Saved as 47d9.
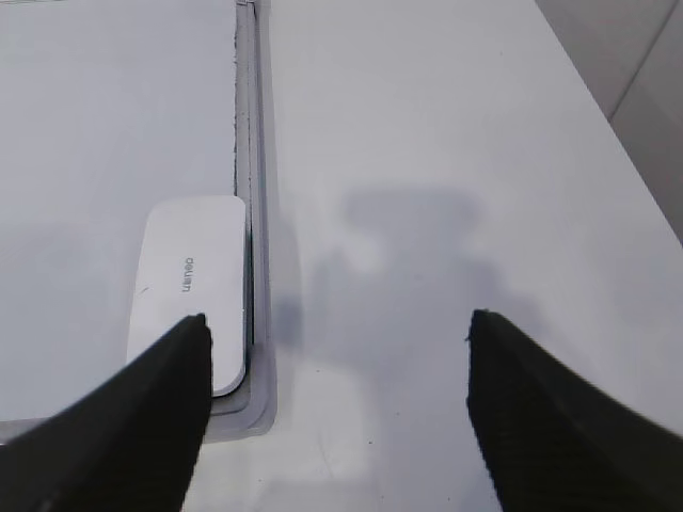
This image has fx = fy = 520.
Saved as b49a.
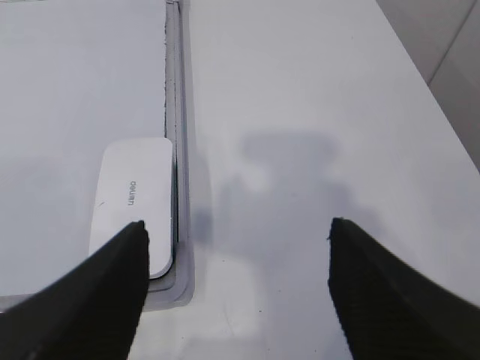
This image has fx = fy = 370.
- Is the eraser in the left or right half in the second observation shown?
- Left
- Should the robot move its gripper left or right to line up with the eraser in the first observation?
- Left
